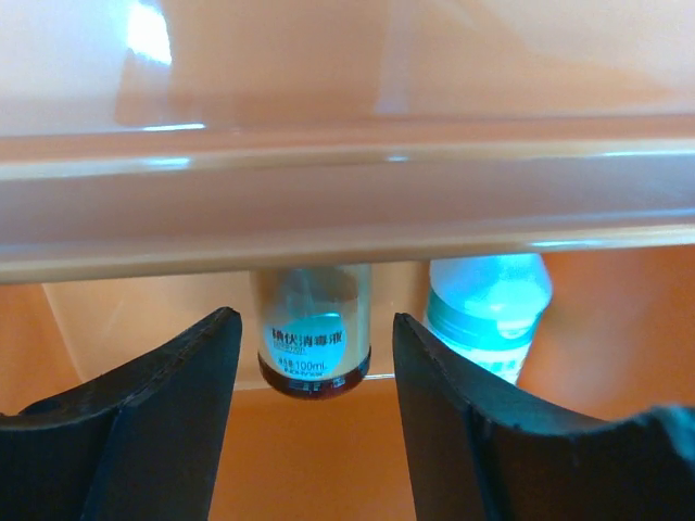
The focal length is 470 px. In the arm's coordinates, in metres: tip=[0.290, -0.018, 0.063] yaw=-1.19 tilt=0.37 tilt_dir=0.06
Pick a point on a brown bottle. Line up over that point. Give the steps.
Brown bottle: pixel (311, 299)
Spot straight below the gripper: (313, 319)
Gap right in the image ≈ -0.002 m
Gap up in the image ≈ 0.021 m
Image right, in the arm's axes = (cos(yaw), sin(yaw)) = (cos(-1.19), sin(-1.19)) = (0.372, -0.928)
Image up, in the arm's axes = (-sin(yaw), cos(yaw)) = (0.928, 0.372)
Move = gap right × image right + gap up × image up = -0.002 × (0.372, -0.928) + 0.021 × (0.928, 0.372) = (0.019, 0.010) m
Goal = tip + move = (0.290, -0.018) + (0.019, 0.010) = (0.309, -0.008) m
Length of the move = √(0.019² + 0.010²) = 0.021 m
Lined up before moving (within 0.02 m)? 0.021 ≥ 0.02, so no
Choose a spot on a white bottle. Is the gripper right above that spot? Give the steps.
White bottle: pixel (490, 293)
Spot straight below the gripper: (313, 319)
Gap right in the image ≈ 0.065 m
Gap up in the image ≈ -0.004 m
Image right, in the arm's axes = (cos(yaw), sin(yaw)) = (cos(-1.19), sin(-1.19)) = (0.372, -0.928)
Image up, in the arm's axes = (-sin(yaw), cos(yaw)) = (0.928, 0.372)
Move = gap right × image right + gap up × image up = 0.065 × (0.372, -0.928) + (-0.004) × (0.928, 0.372) = (0.020, -0.062) m
Goal = tip + move = (0.290, -0.018) + (0.020, -0.062) = (0.310, -0.080) m
Length of the move = √(0.020² + (-0.062)²) = 0.065 m
Lined up (within 0.02 m)? 0.065 ≥ 0.02, so no
